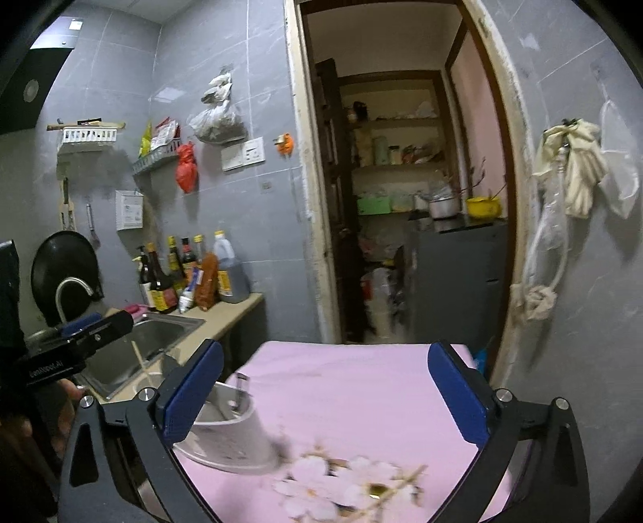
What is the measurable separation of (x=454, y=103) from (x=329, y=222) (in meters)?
1.56

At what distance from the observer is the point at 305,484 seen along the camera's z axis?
22.8 cm

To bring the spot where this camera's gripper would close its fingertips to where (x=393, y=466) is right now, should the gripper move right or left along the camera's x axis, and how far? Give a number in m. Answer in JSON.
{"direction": "right", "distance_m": 0.091}

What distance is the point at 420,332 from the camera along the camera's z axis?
46.99 inches

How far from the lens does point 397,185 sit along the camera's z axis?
1889 mm

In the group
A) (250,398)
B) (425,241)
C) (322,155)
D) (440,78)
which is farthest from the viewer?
(440,78)

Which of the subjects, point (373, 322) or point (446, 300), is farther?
point (373, 322)

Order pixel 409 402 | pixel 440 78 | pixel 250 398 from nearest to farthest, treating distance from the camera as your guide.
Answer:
1. pixel 250 398
2. pixel 409 402
3. pixel 440 78

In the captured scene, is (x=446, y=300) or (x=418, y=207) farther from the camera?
(x=418, y=207)

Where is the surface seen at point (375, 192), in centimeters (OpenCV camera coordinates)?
(43.5, -65.4, 194.0)

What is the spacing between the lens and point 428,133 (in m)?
1.68

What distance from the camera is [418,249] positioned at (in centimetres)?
107.2

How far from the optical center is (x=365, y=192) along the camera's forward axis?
6.417ft

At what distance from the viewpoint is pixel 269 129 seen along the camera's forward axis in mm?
705

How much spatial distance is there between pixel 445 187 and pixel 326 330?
57.64 inches

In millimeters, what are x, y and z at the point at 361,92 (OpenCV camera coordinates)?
(328, -1537, 1698)

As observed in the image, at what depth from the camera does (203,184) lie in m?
0.82

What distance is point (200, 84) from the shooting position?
0.70 meters

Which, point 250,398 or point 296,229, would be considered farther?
point 296,229

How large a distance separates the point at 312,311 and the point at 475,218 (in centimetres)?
94.5

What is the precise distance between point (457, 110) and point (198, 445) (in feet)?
7.03

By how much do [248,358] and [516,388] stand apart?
1.21 metres

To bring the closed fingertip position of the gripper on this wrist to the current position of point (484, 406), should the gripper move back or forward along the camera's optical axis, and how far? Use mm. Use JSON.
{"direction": "back", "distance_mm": 70}

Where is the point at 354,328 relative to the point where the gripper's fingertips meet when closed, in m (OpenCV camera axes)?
(0.217, 0.361, 1.574)

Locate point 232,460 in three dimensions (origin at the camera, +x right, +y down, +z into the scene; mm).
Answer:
(-116, 240, 233)

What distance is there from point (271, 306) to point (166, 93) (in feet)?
3.59

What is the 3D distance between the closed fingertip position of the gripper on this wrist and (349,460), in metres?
0.26
